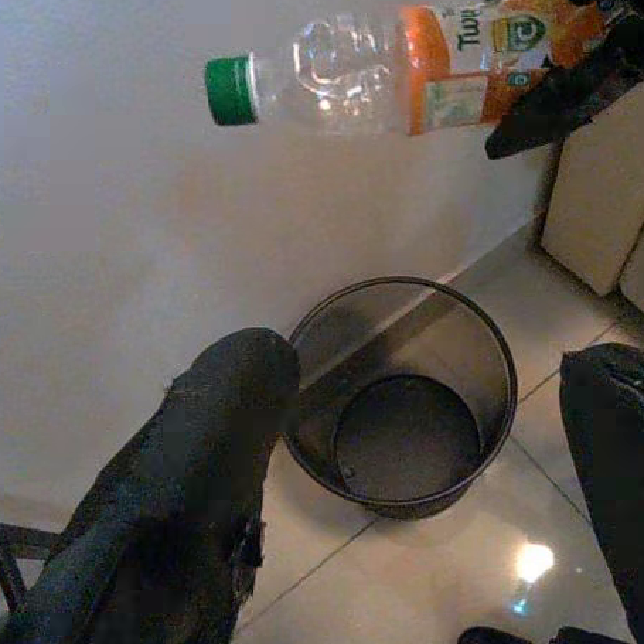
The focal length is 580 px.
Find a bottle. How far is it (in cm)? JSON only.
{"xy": [425, 70], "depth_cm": 24.0}
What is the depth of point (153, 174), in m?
0.407
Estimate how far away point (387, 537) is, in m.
0.796
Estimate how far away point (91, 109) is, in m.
0.348
